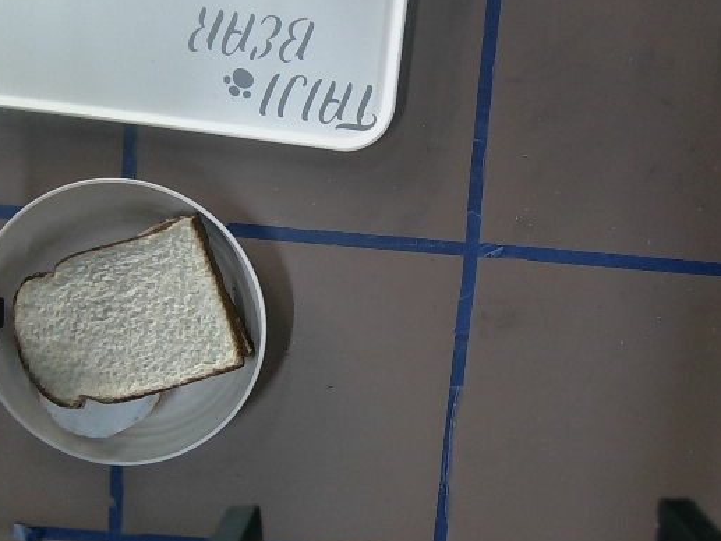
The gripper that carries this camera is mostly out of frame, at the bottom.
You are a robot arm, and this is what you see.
State the lateral offset of the tray at [269, 45] with respect to the gripper tips. Measure in centimetres. Digits only. Use signs: + is right.
Answer: -10.7
Which way, and how far, should the hand shift sideways to be centered on the plate at [87, 214]? Measure in centimetres. Digits only. Use signs: + is right.
Answer: -23.3
Given the gripper's current pointing direction, how far ahead of the fingertips is the tray at [269, 45]? Measure in centimetres. Digits only.
Answer: 30.7
How far must the jaws travel forward to reach the level of the plate at [87, 214]? Measure in centimetres. Digits only.
Answer: 29.4
vertical offset of the tray at [269, 45] from the tool axis in the end effector's frame? Measure in centimetres. Digits only. Use signs: + is up.
Answer: 18.8
